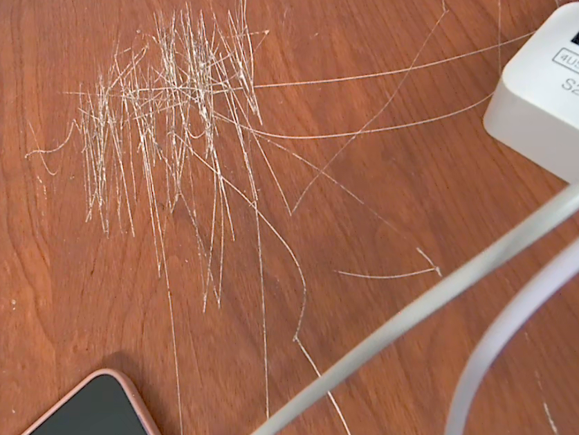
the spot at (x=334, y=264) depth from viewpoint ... 0.22m
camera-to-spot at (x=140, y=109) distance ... 0.28m
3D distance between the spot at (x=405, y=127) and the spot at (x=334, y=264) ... 0.08m
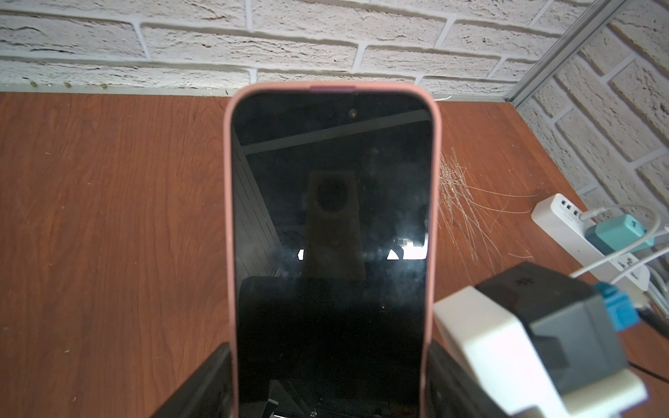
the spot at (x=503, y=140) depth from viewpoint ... 0.45m
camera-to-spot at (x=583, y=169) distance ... 0.48m
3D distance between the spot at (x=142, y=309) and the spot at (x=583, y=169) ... 0.76m
